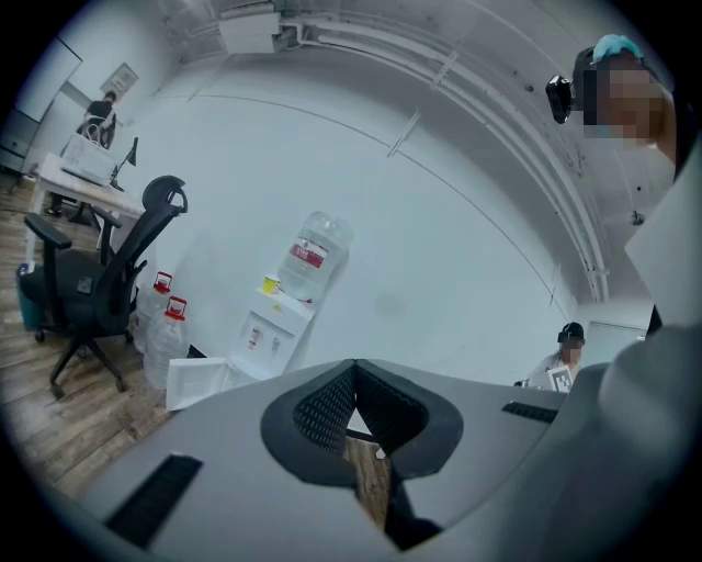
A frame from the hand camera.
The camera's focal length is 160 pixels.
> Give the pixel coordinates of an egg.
I can't answer that: there isn't an egg in the photo.
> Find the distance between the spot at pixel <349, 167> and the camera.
1040 millimetres
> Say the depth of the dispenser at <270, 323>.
722 millimetres
